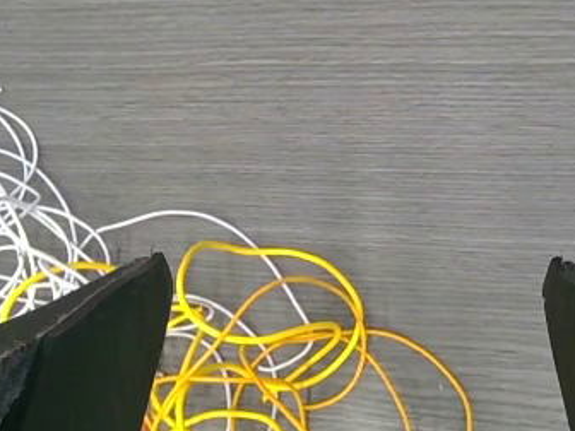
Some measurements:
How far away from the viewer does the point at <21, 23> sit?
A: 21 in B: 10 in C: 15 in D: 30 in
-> C: 15 in
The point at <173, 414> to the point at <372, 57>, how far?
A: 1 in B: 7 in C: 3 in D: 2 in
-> B: 7 in
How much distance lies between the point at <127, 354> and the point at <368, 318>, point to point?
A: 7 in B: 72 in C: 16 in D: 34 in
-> A: 7 in
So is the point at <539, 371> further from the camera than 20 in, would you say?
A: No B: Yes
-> A: No
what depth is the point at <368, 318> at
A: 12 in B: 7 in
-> A: 12 in
